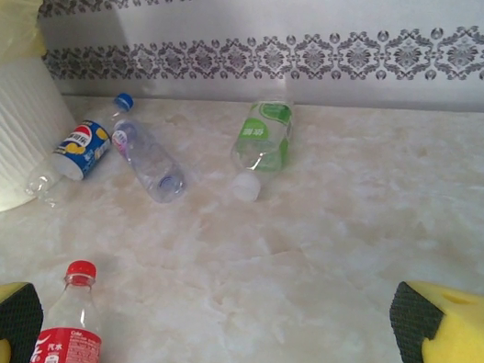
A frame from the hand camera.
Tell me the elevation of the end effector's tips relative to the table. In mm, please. 248 mm
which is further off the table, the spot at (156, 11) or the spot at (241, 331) the spot at (156, 11)
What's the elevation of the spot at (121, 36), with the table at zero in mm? 118 mm
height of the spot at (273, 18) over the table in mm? 130 mm
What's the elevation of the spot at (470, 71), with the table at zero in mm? 46 mm
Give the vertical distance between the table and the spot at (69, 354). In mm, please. 61 mm
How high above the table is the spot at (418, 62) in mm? 60 mm
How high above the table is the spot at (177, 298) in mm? 0 mm
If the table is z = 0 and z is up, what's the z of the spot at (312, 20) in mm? 123 mm
